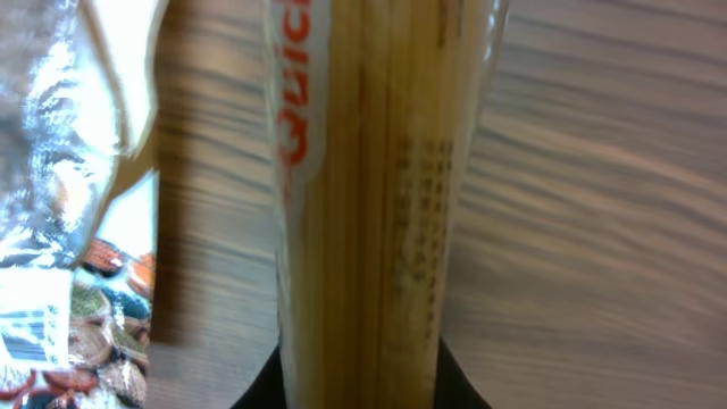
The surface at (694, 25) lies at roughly 12 cm from the camera.
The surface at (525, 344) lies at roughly 16 cm from the camera.
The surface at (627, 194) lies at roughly 13 cm from the camera.
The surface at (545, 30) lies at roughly 12 cm from the camera.
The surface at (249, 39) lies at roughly 12 cm from the camera.
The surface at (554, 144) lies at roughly 13 cm from the camera.
